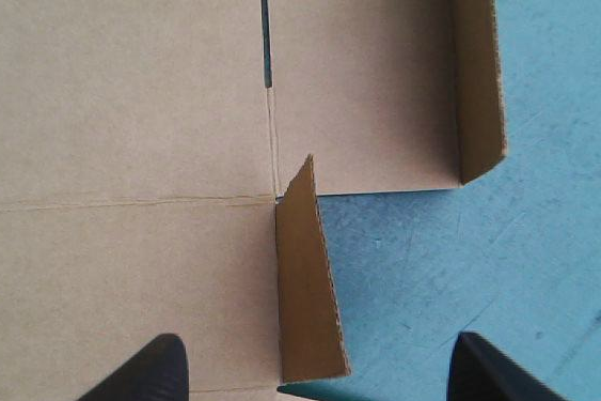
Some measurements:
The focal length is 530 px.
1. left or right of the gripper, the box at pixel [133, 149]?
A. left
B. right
A
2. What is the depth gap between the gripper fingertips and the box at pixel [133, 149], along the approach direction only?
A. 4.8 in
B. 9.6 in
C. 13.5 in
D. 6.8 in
D
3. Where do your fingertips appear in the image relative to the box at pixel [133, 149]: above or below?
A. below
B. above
A
